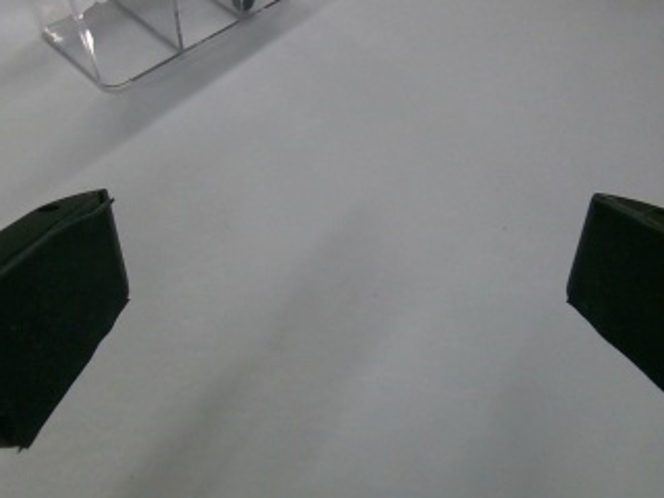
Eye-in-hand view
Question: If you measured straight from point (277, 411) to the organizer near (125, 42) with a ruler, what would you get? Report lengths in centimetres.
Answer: 19.6 centimetres

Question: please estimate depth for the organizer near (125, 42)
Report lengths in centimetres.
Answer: 22.5 centimetres

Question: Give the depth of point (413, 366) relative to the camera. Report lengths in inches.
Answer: 6.5 inches

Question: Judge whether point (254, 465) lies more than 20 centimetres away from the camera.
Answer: no

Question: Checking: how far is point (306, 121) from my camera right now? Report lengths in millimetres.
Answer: 218 millimetres

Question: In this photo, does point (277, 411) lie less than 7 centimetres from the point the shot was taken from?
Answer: no

